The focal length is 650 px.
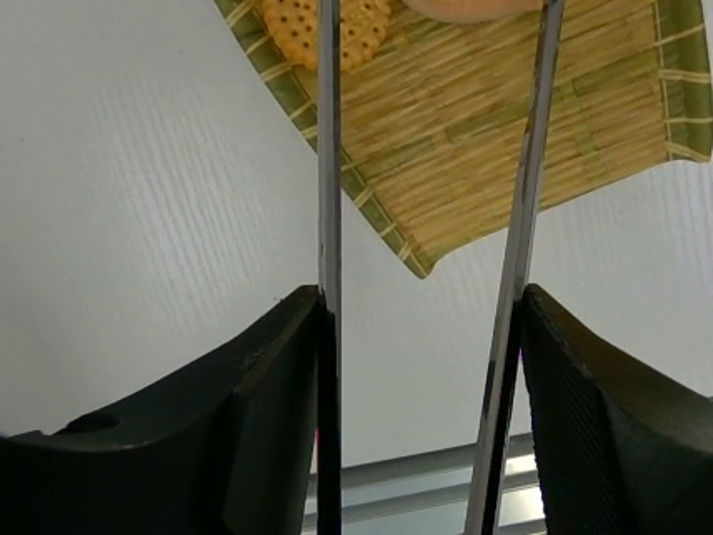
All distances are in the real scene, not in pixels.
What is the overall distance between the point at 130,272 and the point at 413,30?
0.577 feet

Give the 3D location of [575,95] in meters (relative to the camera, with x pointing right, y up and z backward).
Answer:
(0.085, 0.066, -0.242)

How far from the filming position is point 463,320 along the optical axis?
306 millimetres

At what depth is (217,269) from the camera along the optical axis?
0.314 metres

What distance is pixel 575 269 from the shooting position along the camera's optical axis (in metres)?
0.289

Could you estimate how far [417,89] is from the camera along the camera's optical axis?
0.831 ft

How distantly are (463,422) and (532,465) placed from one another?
0.139 feet

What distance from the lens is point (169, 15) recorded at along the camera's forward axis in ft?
0.900

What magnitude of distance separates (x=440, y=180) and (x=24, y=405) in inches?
9.89

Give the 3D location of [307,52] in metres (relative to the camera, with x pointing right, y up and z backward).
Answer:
(-0.018, 0.080, -0.238)

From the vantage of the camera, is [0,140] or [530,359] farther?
[0,140]

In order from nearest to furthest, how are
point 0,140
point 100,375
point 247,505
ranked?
point 247,505
point 0,140
point 100,375

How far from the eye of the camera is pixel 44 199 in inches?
12.33

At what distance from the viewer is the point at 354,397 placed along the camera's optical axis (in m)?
0.328

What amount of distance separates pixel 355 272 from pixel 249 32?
117mm

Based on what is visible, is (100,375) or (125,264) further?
(100,375)

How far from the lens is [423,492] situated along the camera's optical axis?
13.49 inches

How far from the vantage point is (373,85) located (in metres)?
0.251

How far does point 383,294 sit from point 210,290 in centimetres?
8.3

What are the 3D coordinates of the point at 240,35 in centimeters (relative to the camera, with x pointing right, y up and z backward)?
(-4.3, 8.6, -24.0)

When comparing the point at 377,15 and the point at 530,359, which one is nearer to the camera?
the point at 530,359

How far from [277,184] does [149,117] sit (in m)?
0.063

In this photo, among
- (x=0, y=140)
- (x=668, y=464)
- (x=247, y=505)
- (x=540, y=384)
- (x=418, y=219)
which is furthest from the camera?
(x=0, y=140)
